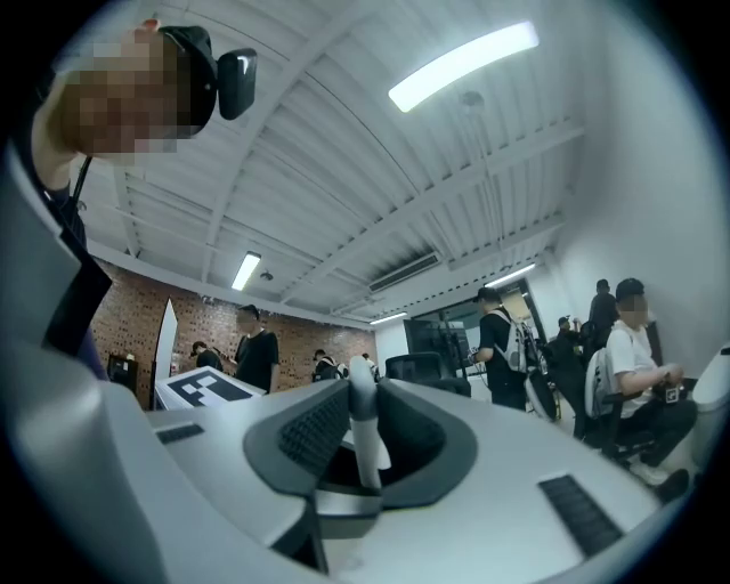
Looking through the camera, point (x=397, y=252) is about 2.86 m away.
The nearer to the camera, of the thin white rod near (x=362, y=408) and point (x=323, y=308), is the thin white rod near (x=362, y=408).
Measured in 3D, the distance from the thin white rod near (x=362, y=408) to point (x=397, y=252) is 2.91 m.
